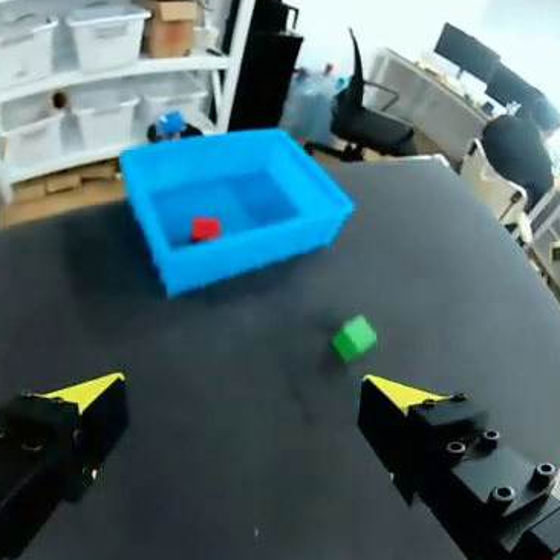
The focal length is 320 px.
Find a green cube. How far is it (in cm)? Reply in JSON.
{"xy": [357, 337], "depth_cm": 30.2}
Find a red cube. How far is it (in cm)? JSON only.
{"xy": [204, 227], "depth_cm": 34.6}
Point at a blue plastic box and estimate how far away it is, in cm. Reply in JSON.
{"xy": [254, 181], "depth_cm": 45.7}
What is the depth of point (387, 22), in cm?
181.3
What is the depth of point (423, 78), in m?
2.361
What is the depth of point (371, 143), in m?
1.358
